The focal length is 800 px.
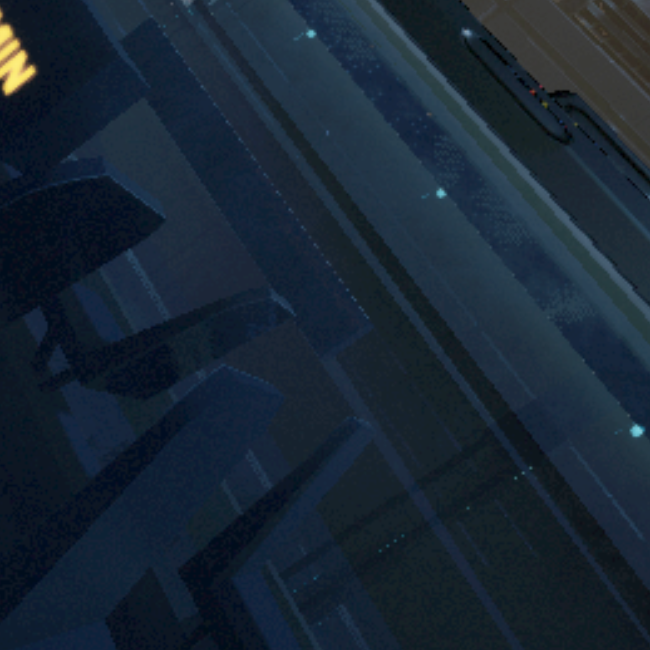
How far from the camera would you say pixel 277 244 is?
345 centimetres

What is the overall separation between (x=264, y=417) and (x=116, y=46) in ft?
2.80

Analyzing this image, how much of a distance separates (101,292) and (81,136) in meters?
2.43

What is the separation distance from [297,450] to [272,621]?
53.0 ft

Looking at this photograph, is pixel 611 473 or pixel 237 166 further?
pixel 611 473

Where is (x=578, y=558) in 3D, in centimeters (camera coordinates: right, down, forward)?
(495, 460, 1704)

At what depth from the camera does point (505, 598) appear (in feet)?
56.4

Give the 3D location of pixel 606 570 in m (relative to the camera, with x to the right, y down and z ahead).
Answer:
(5.44, 4.79, 16.93)

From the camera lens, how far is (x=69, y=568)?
4.80 feet

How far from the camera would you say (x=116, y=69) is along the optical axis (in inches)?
47.3

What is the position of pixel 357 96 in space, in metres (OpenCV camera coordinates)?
(0.73, -5.83, 20.16)

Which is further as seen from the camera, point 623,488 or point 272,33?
point 272,33

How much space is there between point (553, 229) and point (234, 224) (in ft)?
6.27

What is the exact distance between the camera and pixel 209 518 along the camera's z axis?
10.9 feet

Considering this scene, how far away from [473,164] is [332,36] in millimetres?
830

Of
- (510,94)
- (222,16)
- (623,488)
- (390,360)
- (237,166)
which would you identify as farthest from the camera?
(222,16)

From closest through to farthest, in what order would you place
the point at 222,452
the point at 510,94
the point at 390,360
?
the point at 222,452 → the point at 510,94 → the point at 390,360

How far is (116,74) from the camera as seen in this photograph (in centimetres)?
121

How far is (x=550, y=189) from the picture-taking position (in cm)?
188

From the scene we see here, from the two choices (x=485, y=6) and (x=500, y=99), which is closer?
(x=500, y=99)

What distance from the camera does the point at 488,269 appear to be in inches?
735

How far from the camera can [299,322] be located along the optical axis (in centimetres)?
337

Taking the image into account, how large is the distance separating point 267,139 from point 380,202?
3.46 metres
